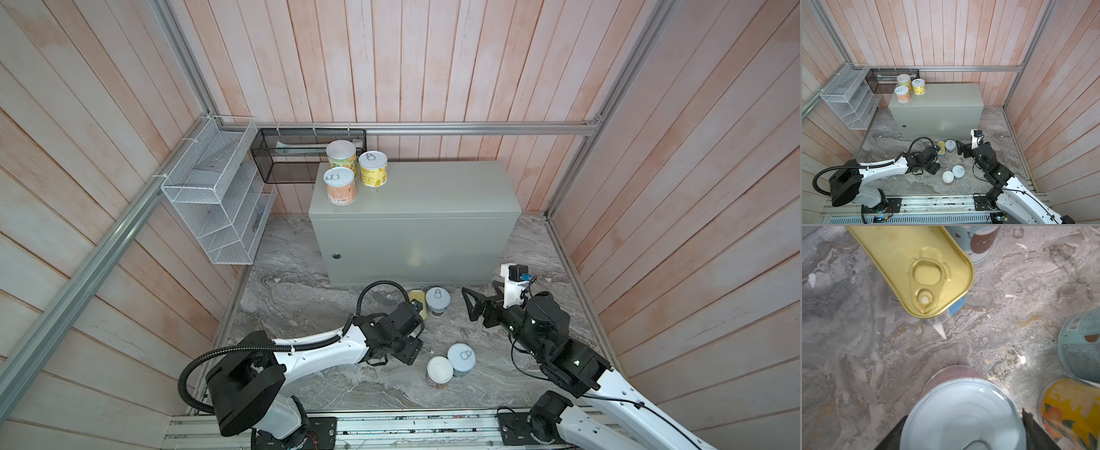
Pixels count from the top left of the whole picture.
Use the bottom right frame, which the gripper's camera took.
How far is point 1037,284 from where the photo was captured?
0.15m

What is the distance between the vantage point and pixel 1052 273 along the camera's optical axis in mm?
146

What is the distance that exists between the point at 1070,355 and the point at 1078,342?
0.048 ft

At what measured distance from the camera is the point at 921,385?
0.14 metres

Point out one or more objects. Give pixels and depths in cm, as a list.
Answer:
- pink can (962, 418): 8.1 cm
- gold tin (909, 264): 10.2 cm

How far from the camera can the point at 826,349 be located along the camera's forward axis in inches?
5.85

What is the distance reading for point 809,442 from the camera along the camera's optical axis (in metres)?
0.14

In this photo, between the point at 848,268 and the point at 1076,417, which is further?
the point at 848,268

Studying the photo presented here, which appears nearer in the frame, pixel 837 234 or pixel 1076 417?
pixel 1076 417

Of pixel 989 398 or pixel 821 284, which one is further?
pixel 821 284

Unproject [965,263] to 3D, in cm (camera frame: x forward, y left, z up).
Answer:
(10.0, -1.1, 4.9)

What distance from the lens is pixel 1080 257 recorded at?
146 millimetres

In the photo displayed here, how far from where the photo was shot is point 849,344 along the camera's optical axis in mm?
148

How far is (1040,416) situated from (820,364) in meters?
0.23

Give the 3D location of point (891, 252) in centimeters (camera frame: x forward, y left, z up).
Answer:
(10.3, 4.0, 5.5)

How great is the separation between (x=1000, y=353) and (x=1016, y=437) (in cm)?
7.8

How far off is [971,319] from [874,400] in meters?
0.12

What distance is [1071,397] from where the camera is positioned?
0.10 meters
